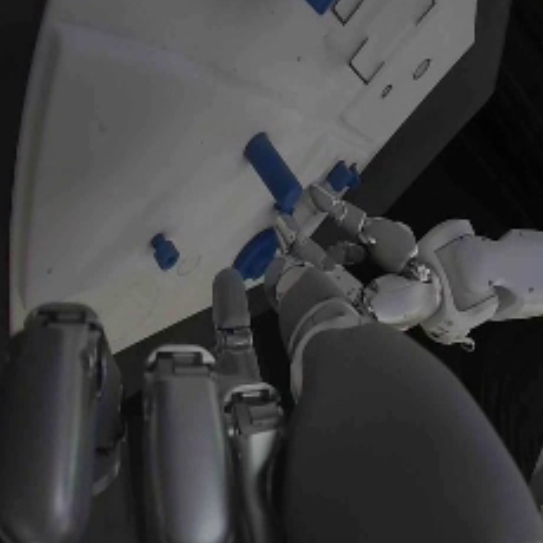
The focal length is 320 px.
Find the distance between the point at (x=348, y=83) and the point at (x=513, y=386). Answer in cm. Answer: Approx. 142.8 cm
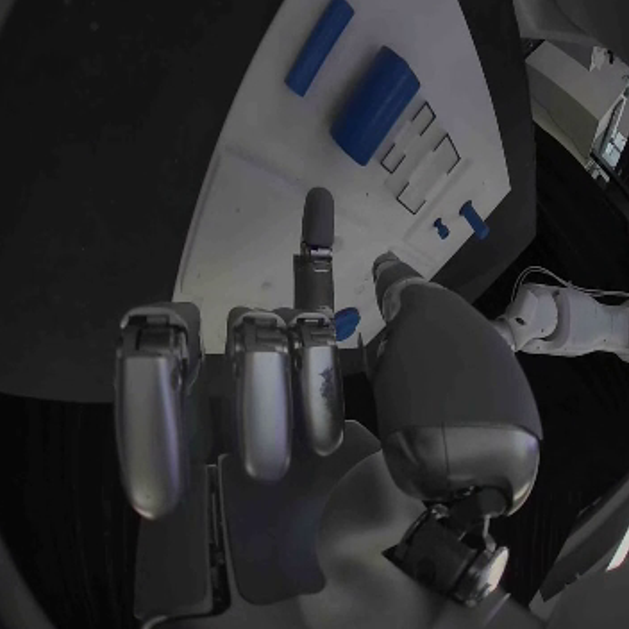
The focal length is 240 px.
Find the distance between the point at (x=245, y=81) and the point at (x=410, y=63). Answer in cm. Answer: Approx. 11.5 cm
